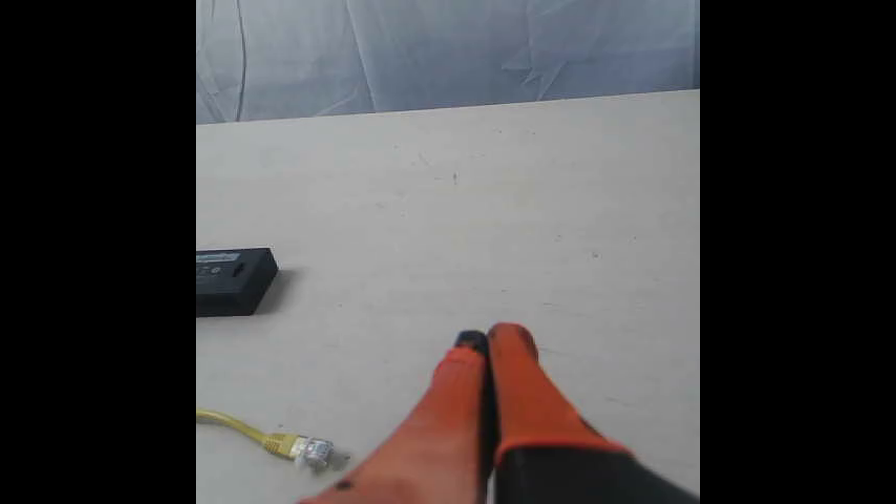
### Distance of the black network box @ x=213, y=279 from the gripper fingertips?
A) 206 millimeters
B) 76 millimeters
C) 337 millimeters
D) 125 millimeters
C

